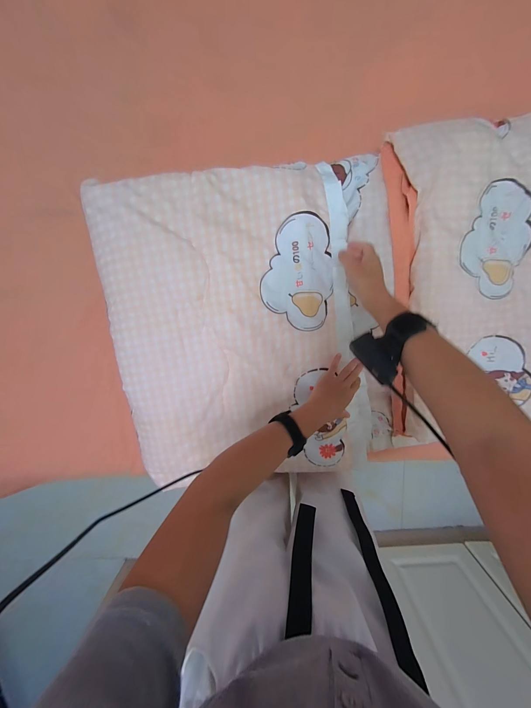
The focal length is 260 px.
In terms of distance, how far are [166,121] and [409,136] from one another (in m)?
0.48

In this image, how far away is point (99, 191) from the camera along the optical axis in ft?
1.51

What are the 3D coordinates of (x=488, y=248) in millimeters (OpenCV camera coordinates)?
(445, -211, 511)

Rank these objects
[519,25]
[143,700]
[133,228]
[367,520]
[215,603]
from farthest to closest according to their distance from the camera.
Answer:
[367,520] → [519,25] → [133,228] → [215,603] → [143,700]

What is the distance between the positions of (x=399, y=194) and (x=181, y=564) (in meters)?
0.65

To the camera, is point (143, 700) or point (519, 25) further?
point (519, 25)

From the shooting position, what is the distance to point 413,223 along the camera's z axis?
1.634ft

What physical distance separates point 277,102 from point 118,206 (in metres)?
0.38

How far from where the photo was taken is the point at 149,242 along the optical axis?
47.1 cm

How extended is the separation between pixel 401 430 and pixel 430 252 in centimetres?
38.6

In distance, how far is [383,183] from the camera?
498 millimetres

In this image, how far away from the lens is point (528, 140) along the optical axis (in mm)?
483

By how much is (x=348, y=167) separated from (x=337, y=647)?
2.262 feet

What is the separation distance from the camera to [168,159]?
0.56 meters

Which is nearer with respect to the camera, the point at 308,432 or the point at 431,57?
the point at 308,432

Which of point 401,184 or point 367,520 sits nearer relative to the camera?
point 401,184

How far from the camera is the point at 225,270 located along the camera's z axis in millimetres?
487

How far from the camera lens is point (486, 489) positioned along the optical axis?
20.9cm

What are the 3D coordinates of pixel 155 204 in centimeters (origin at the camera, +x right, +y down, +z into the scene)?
(-20.1, -27.2, 46.7)

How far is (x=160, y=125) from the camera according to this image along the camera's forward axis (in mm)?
535

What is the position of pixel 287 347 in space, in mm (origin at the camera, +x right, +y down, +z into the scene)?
(46, -14, 522)

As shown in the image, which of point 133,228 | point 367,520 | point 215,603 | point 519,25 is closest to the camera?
point 215,603

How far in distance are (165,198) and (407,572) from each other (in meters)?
1.60
